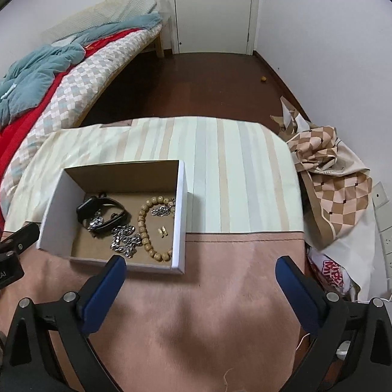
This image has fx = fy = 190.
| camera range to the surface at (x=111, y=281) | 8.6 centimetres |
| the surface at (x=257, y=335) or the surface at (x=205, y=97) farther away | the surface at (x=205, y=97) |
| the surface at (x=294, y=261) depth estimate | 21.2 centimetres |
